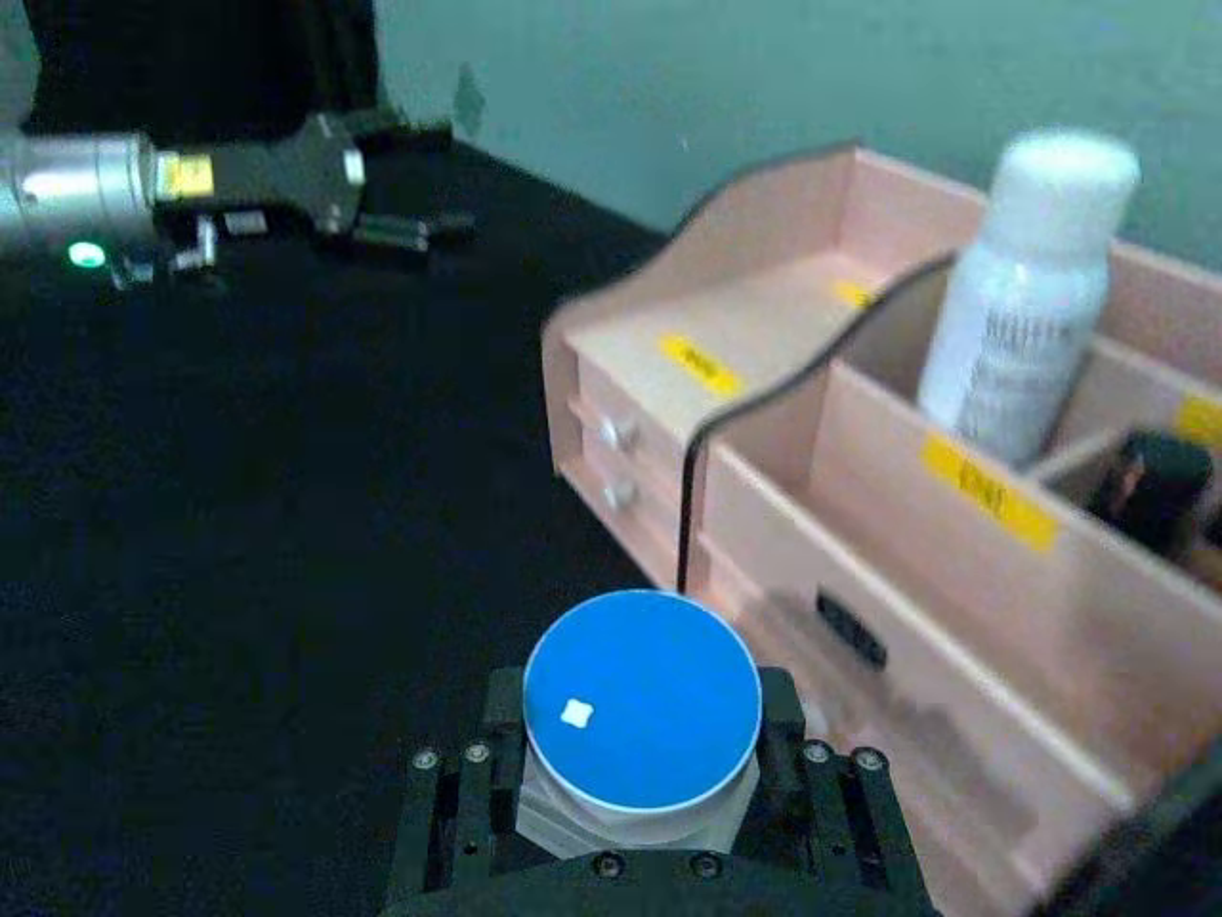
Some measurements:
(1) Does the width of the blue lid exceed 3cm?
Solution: Yep.
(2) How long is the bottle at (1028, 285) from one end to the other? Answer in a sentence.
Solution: The true length of the bottle at (1028, 285), not its pixel size, is 9.6cm.
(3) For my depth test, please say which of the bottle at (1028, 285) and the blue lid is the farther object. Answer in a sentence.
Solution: Of the bottle at (1028, 285) and the blue lid, the camera is farther from the bottle.
